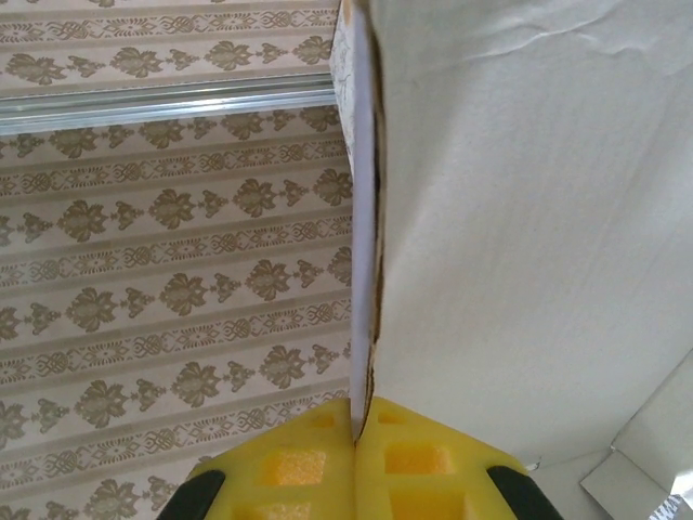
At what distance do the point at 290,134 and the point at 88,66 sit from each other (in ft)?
1.033

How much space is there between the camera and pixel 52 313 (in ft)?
2.062

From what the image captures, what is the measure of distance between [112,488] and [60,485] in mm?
68

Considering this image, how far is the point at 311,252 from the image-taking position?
714mm

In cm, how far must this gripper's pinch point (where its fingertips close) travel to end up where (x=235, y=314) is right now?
61.2

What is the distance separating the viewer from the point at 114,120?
689 millimetres

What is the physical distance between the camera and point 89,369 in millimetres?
623

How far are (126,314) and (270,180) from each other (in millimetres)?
313

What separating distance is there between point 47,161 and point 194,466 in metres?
0.528

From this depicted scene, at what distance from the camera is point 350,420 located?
0.079m

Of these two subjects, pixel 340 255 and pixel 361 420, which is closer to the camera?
pixel 361 420

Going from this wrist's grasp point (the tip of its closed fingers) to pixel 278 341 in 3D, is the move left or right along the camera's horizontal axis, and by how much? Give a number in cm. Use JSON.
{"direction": "left", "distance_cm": 11.5}

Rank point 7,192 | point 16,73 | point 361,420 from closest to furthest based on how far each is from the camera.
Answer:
1. point 361,420
2. point 16,73
3. point 7,192

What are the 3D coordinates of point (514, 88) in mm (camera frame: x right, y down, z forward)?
(56, -58, 141)

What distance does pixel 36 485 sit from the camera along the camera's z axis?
0.584 metres

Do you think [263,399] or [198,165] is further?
[198,165]

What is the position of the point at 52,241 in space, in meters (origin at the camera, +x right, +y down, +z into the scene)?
(-0.460, -0.029, 0.647)

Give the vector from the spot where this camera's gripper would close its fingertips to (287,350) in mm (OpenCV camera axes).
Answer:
(-101, 110, 585)

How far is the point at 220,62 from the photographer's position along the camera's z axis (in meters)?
0.658

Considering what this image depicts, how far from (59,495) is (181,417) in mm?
186

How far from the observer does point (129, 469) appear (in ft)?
1.994

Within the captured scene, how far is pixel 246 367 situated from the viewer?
66.3 cm

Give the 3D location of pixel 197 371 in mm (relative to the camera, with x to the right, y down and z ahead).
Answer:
(-235, 172, 650)

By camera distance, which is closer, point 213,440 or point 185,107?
point 213,440

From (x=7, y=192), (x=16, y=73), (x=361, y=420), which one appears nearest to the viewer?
(x=361, y=420)

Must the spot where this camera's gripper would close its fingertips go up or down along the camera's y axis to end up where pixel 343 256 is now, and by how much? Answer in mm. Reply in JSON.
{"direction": "up", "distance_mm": 41}

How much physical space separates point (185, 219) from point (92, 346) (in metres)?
0.236
